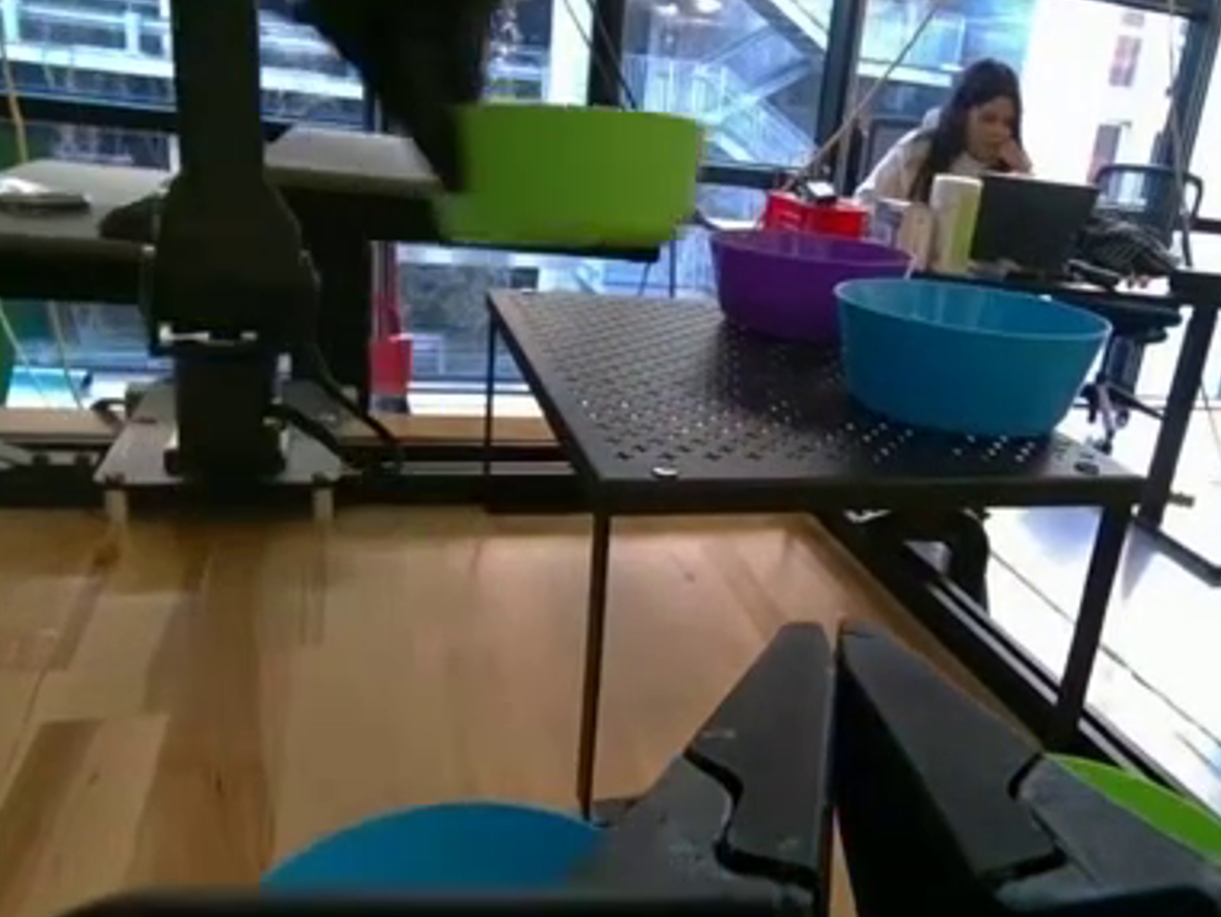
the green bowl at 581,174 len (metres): 0.086
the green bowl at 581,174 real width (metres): 0.049
